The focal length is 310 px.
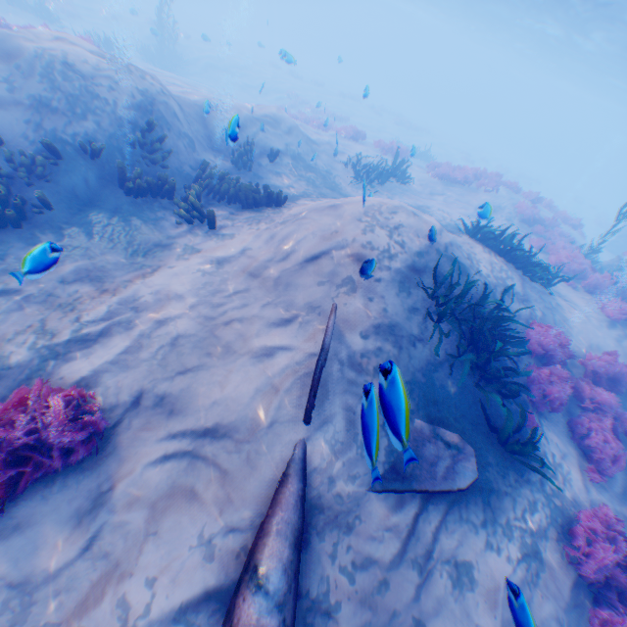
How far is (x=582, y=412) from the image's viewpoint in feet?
23.0

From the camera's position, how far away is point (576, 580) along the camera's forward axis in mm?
4855

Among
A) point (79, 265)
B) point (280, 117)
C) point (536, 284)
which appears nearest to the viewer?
point (79, 265)

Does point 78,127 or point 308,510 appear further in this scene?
point 78,127

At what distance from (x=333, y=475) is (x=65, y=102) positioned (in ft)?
32.6

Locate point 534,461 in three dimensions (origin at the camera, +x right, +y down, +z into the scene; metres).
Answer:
(3.98, 2.67, 5.64)

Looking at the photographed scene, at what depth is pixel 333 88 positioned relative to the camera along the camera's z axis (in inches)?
1737

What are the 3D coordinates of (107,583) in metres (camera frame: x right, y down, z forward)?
(-2.29, 2.99, 3.47)

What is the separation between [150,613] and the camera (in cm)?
342

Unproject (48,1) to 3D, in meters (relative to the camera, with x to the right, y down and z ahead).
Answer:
(-19.84, -23.36, 23.47)

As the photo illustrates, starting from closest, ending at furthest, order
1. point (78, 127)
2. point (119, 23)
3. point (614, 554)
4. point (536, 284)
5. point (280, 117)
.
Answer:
point (614, 554), point (78, 127), point (536, 284), point (280, 117), point (119, 23)

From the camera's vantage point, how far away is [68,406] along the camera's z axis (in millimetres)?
4129

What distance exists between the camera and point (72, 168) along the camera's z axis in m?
7.31

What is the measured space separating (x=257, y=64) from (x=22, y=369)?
4386cm

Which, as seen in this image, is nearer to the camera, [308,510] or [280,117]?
[308,510]

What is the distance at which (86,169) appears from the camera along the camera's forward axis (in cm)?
747

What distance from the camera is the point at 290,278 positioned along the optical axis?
241 inches

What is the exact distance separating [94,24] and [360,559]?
3956cm

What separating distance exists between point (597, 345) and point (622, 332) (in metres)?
2.06

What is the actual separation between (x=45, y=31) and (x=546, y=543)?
15322 mm

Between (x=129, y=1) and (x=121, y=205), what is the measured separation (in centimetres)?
4890

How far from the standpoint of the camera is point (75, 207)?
23.6 ft

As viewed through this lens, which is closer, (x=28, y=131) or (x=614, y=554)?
(x=614, y=554)
